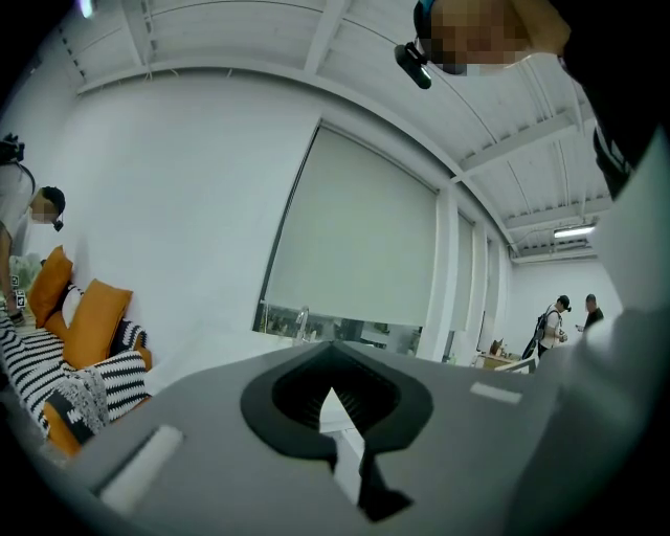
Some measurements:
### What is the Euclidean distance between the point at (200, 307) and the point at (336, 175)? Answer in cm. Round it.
approx 127 cm

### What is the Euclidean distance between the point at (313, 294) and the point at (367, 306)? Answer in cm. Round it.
approx 44 cm

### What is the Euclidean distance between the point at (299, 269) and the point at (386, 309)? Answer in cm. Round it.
approx 77 cm

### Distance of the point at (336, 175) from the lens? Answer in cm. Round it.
Approximately 116 cm.

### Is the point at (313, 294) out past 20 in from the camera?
yes

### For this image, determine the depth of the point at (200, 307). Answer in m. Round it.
Roughly 0.64 m from the viewpoint.

